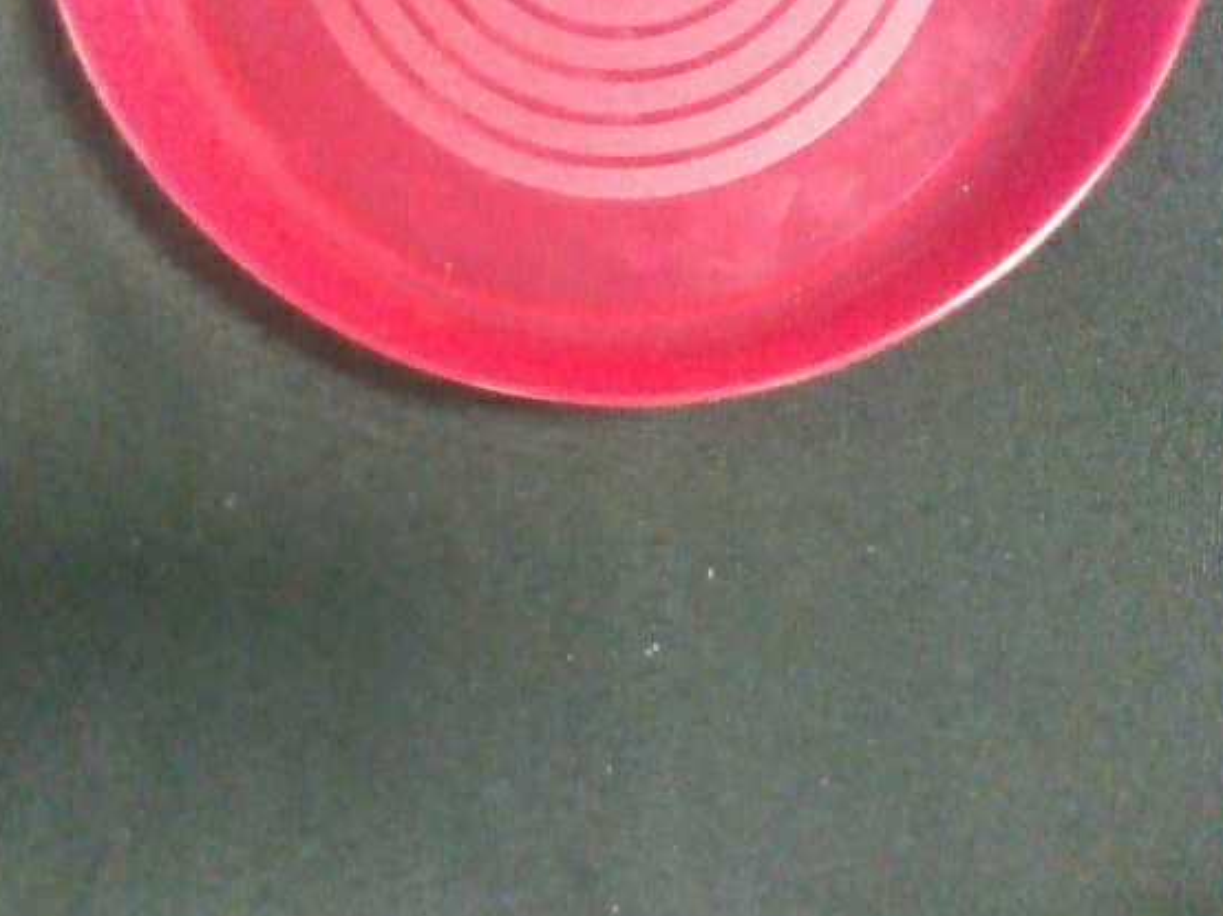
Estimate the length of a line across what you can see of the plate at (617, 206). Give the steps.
Actual size ≈ 14.6 cm
Edges: (160, 184), (1093, 184)
Size in the image = 1093 - 160 = 933 px
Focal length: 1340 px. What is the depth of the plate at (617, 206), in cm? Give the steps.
Distance = focal length × actual size / size in the image = 1340 × 14.6 / 933 = 21.0 cm
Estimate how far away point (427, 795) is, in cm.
23.1
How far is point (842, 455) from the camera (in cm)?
22.9
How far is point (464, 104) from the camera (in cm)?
22.5
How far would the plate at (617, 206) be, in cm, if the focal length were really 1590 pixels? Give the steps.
Distance = focal length × actual size / size in the image = 1590 × 14.6 / 933 = 24.9 cm
